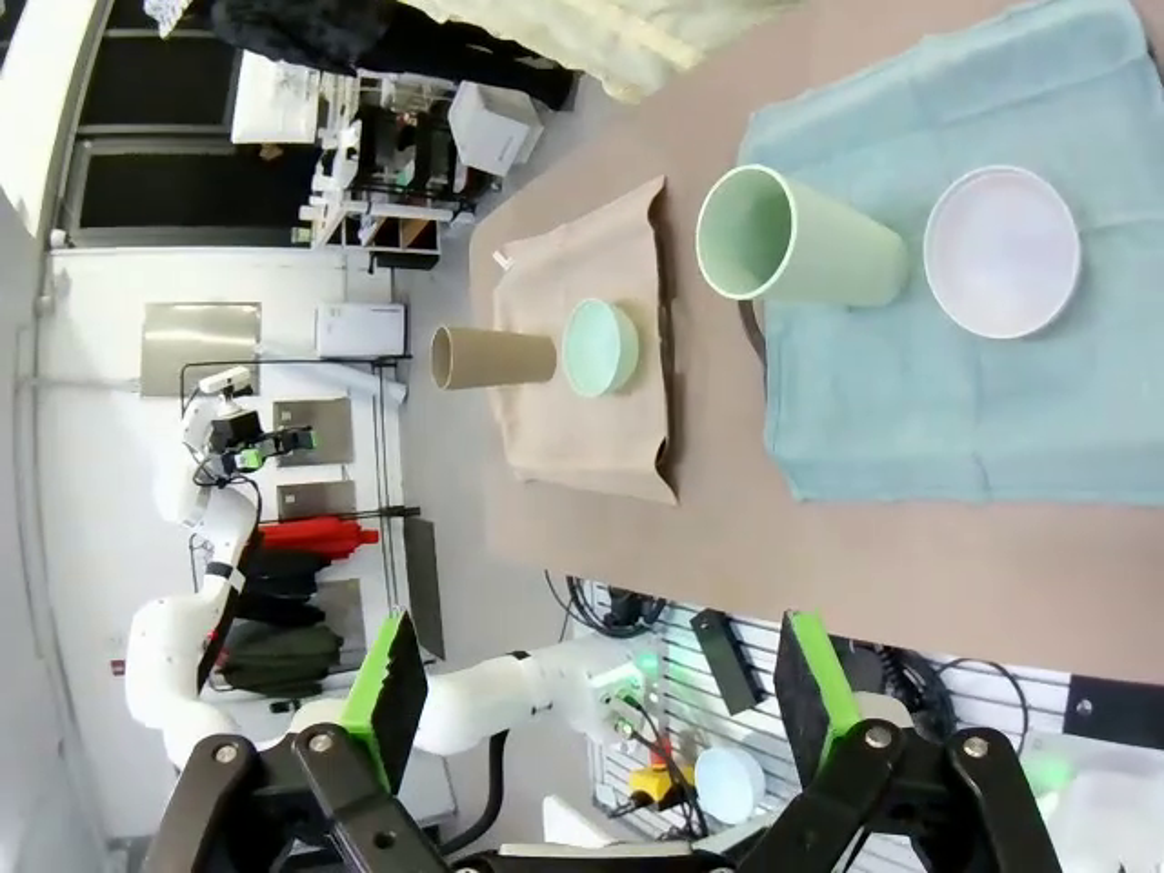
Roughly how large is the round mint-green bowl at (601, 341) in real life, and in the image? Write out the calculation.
Real size ≈ 10.9 cm
Edges: (601, 301), (601, 395)
Size in the image = 395 - 301 = 94 px
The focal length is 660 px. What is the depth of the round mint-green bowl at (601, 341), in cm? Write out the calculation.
Depth = focal length * real size / size in the image = 660 * 10.9 / 94 = 76.5 cm
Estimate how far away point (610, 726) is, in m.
0.983
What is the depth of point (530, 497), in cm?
100.9
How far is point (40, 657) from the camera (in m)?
2.809
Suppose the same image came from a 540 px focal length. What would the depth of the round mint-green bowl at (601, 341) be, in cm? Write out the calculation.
Depth = focal length * real size / size in the image = 540 * 10.9 / 94 = 62.6 cm
